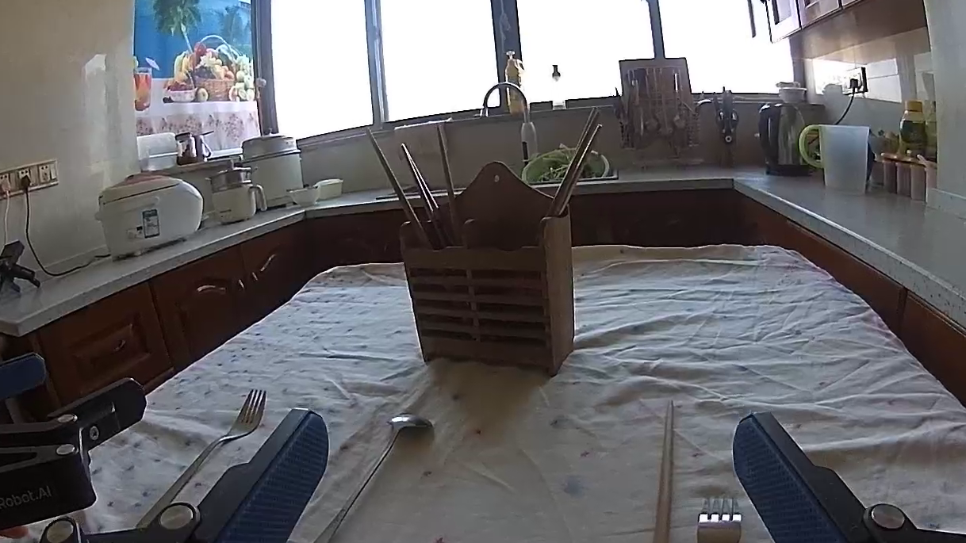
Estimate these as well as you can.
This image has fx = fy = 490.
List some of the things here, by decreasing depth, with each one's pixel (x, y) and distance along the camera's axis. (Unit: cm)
1. white rice cooker: [274, 161]; 178.4 cm
2. black electric kettle: [781, 124]; 131.0 cm
3. white rice cooker: [139, 213]; 107.3 cm
4. yellow bottle: [913, 131]; 95.3 cm
5. wooden utensil holder: [499, 306]; 43.5 cm
6. metal fork: [249, 418]; 37.3 cm

